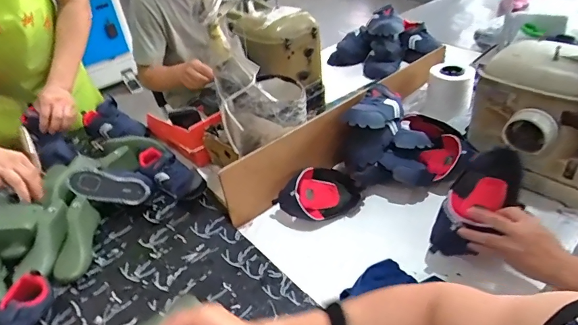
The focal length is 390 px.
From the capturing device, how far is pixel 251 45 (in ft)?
3.582

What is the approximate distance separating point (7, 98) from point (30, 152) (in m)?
0.325

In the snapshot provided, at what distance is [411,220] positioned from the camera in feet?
2.970

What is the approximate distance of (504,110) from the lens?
2.758 ft

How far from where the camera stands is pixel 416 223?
2.957 feet

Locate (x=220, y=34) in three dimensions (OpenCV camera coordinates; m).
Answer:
(-0.128, -0.240, 0.724)

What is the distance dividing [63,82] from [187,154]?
0.434m

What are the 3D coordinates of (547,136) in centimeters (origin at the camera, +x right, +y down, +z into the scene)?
(50.3, -5.1, 75.6)

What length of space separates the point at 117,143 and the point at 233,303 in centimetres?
55.2

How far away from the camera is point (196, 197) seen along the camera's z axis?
3.086 feet

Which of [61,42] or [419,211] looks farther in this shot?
[61,42]

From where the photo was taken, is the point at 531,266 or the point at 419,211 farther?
the point at 419,211

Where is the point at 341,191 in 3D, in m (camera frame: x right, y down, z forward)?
(0.126, 0.069, 0.937)

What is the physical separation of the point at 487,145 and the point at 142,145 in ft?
2.857

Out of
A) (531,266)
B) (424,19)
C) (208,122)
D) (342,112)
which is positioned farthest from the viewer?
(424,19)

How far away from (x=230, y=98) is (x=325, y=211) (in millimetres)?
331

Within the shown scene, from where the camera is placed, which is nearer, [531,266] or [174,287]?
[531,266]

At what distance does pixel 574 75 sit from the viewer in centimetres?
76.2

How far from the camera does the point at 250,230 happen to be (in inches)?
34.72

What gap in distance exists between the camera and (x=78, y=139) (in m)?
1.179

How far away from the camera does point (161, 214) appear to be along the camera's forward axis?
0.920 metres

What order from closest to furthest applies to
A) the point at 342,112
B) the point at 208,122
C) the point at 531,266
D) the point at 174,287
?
the point at 531,266 < the point at 174,287 < the point at 342,112 < the point at 208,122

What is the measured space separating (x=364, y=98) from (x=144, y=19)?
88.4cm
